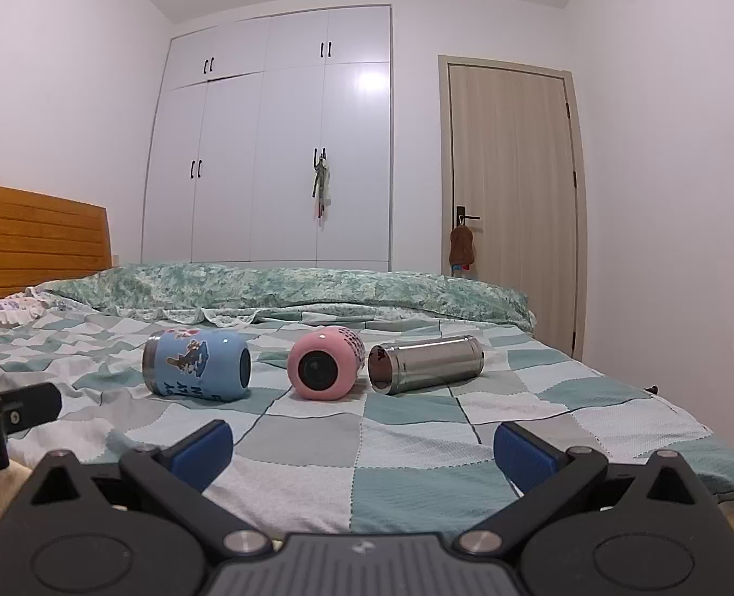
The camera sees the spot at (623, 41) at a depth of 149 centimeters.
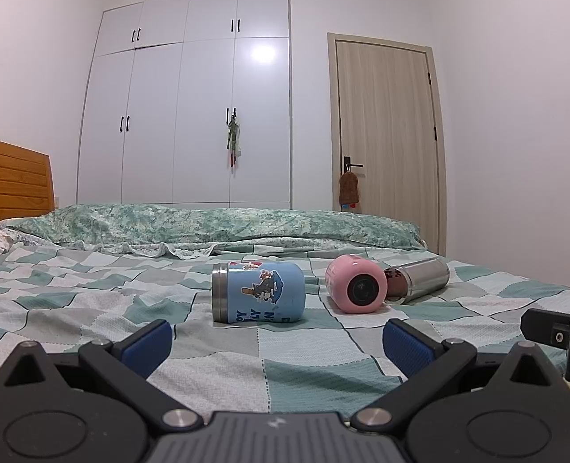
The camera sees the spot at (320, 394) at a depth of 22 centimeters.
